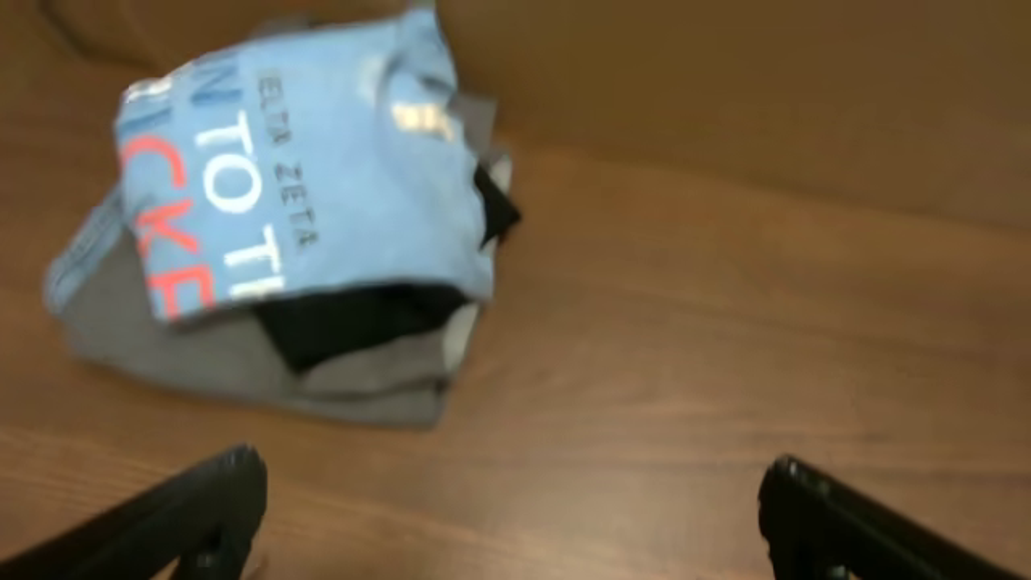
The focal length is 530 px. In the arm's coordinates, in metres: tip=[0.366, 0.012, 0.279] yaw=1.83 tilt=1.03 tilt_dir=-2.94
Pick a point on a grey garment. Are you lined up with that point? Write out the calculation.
Grey garment: at (371, 387)
Where the gripper would land, going straight down: below the image
Error right in the image ≈ -0.074 m
Error up in the image ≈ 0.112 m
Image right, in the arm's axes = (cos(yaw), sin(yaw)) = (cos(1.83), sin(1.83)) = (-0.256, 0.967)
Image up, in the arm's axes = (-sin(yaw), cos(yaw)) = (-0.967, -0.256)
Move = error right * image right + error up * image up = -0.074 * (-0.256, 0.967) + 0.112 * (-0.967, -0.256) = (-0.089, -0.100) m
New position = tip + move = (0.366, 0.012) + (-0.089, -0.100) = (0.277, -0.088) m
Length of the move = sqrt((-0.089)^2 + (-0.100)^2) = 0.134 m
Lined up (within 0.02 m)? 0.134 >= 0.02, so no
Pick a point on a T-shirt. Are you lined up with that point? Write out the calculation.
T-shirt: at (306, 153)
Where the gripper would land, going straight down: below the image
Error right in the image ≈ -0.124 m
Error up in the image ≈ 0.238 m
Image right, in the arm's axes = (cos(yaw), sin(yaw)) = (cos(1.83), sin(1.83)) = (-0.256, 0.967)
Image up, in the arm's axes = (-sin(yaw), cos(yaw)) = (-0.967, -0.256)
Move = error right * image right + error up * image up = -0.124 * (-0.256, 0.967) + 0.238 * (-0.967, -0.256) = (-0.198, -0.181) m
New position = tip + move = (0.366, 0.012) + (-0.198, -0.181) = (0.168, -0.169) m
Length of the move = sqrt((-0.198)^2 + (-0.181)^2) = 0.268 m
Lined up (within 0.02 m)? 0.268 >= 0.02, so no
